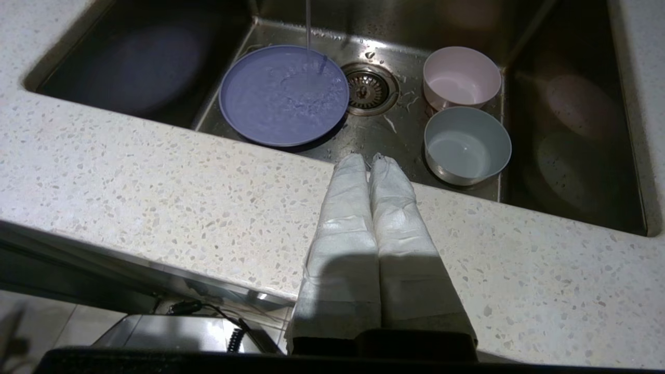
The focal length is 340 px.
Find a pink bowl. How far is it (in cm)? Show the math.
Location: (462, 78)
Edges: (423, 79), (500, 74)
Span in pixels = sqrt((500 - 423)**2 + (79 - 74)**2) = 77 px
Real span ~ 12.1 cm
Depth = focal length * real span / span in pixels = 340 * 12.1 / 77 = 53.4 cm
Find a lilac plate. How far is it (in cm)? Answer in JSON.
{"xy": [284, 93], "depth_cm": 54.3}
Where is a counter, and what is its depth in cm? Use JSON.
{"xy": [156, 182], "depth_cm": 24.1}
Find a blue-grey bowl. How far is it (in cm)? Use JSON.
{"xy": [467, 145], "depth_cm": 51.8}
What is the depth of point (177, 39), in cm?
46.7
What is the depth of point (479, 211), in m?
0.232
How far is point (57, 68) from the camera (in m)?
0.304
